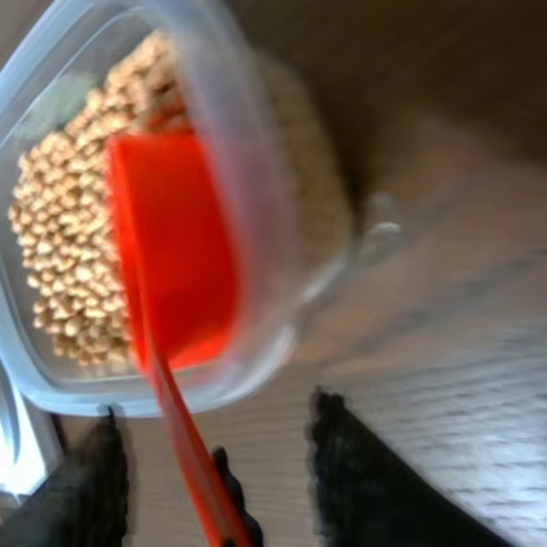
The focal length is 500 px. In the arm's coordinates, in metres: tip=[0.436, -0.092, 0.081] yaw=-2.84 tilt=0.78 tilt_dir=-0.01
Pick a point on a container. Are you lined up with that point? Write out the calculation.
Container: pixel (85, 32)
Where the gripper would land if lowered vertically: (400, 336)
Offset right in the image: about -0.068 m
Offset up in the image: about 0.090 m
Image right, in the arm's axes = (cos(yaw), sin(yaw)) = (cos(-2.84), sin(-2.84)) = (-0.955, -0.297)
Image up, in the arm's axes = (-sin(yaw), cos(yaw)) = (0.297, -0.955)
Move = offset right * image right + offset up * image up = -0.068 * (-0.955, -0.297) + 0.090 * (0.297, -0.955) = (0.092, -0.066) m
New position = tip + move = (0.436, -0.092) + (0.092, -0.066) = (0.528, -0.158) m
Length of the move = sqrt(0.092^2 + (-0.066)^2) = 0.113 m
Lined up (within 0.02 m)? 0.113 >= 0.02, so no
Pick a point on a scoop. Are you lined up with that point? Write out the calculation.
Scoop: pixel (170, 227)
Where the gripper would land if lowered vertically: (400, 336)
Offset right in the image: about -0.026 m
Offset up in the image: about 0.040 m
Image right, in the arm's axes = (cos(yaw), sin(yaw)) = (cos(-2.84), sin(-2.84)) = (-0.955, -0.297)
Image up, in the arm's axes = (-sin(yaw), cos(yaw)) = (0.297, -0.955)
Move = offset right * image right + offset up * image up = -0.026 * (-0.955, -0.297) + 0.040 * (0.297, -0.955) = (0.037, -0.030) m
New position = tip + move = (0.436, -0.092) + (0.037, -0.030) = (0.473, -0.122) m
Length of the move = sqrt(0.037^2 + (-0.030)^2) = 0.048 m
Lined up (within 0.02 m)? 0.048 >= 0.02, so no
